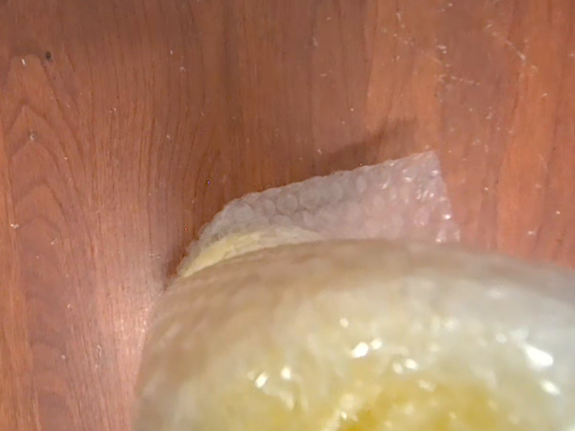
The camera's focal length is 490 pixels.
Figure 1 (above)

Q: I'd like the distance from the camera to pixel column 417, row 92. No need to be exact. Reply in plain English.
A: Roughly 238 mm from the viewpoint.
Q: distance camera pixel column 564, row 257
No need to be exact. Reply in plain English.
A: 270 mm from the camera.
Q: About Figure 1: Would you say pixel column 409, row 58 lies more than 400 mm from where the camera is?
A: no
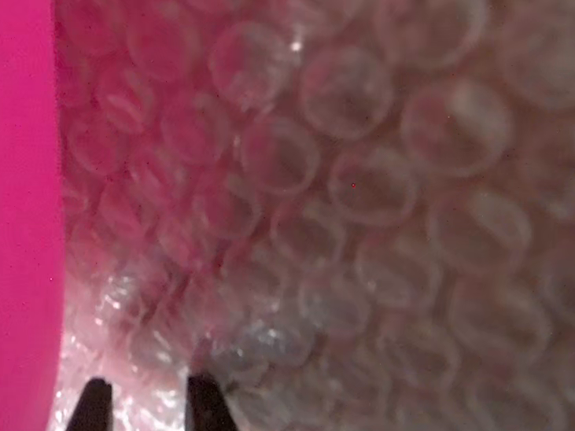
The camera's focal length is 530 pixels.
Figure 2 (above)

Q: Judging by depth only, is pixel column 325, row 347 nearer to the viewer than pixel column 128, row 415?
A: yes
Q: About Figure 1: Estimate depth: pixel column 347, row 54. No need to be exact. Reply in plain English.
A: I'd estimate 228 mm.
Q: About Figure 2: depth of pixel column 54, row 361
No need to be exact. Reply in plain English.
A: The depth is 107 mm.
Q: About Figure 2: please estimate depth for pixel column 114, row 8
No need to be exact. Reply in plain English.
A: 68 mm from the camera.
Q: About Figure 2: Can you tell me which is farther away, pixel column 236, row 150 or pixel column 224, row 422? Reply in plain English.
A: Pixel column 224, row 422 is further away.
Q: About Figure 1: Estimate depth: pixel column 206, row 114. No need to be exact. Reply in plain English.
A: Close to 224 mm.
